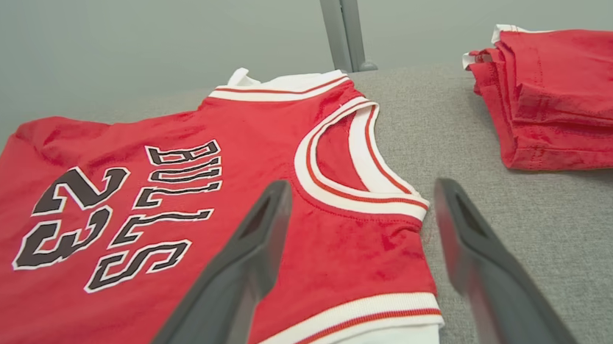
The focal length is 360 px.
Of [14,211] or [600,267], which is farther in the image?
[14,211]

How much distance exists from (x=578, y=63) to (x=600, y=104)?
0.048 meters

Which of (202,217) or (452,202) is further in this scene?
(202,217)

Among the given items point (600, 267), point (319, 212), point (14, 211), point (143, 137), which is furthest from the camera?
point (143, 137)

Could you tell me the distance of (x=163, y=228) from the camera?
259 mm

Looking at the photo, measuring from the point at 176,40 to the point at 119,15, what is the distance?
4.67 inches

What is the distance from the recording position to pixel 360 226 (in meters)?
0.217

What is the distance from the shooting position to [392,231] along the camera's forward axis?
0.205 metres

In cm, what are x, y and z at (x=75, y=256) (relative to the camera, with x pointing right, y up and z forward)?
(-15.6, -5.7, 26.3)

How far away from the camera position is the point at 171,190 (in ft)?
0.951

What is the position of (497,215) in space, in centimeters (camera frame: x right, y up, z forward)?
(11.6, -2.6, 21.0)

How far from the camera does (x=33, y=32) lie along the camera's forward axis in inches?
31.85

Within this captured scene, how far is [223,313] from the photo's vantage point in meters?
0.072

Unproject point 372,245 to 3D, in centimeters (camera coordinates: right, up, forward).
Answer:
(3.8, -4.2, 20.7)

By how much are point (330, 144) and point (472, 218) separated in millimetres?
213

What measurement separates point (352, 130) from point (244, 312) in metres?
0.243

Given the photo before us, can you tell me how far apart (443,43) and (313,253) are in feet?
2.021

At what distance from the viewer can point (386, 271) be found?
0.192 metres

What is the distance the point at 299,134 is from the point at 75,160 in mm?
207

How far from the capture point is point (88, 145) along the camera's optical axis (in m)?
0.361

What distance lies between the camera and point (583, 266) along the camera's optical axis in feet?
0.568

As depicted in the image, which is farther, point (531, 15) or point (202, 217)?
point (531, 15)

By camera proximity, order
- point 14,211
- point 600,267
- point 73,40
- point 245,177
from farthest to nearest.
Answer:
point 73,40 > point 14,211 > point 245,177 > point 600,267
